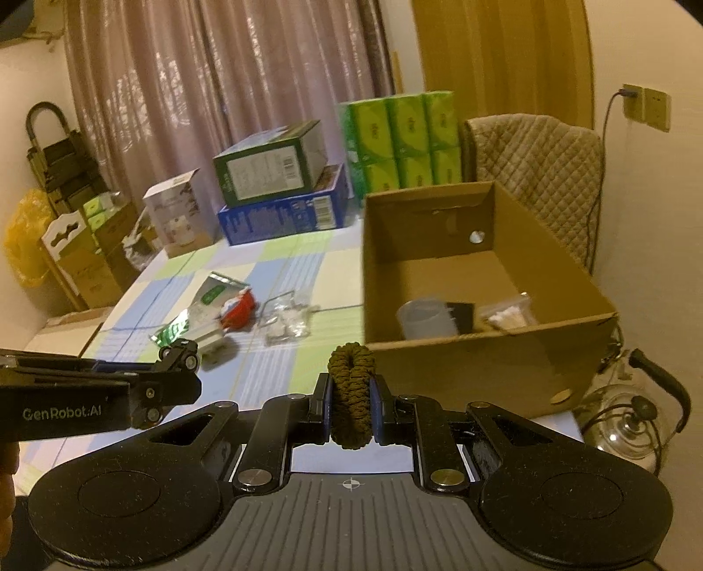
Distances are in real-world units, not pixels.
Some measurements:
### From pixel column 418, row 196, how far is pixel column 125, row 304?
The distance is about 26.2 in.

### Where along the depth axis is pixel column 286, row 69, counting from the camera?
Roughly 51.0 in from the viewpoint.

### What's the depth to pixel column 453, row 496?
That's 2.0 in.

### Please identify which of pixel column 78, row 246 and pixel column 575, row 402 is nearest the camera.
That would be pixel column 575, row 402.

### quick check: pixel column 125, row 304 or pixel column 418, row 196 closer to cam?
Pixel column 418, row 196 is the nearer one.

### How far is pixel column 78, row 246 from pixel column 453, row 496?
About 62.3 in.

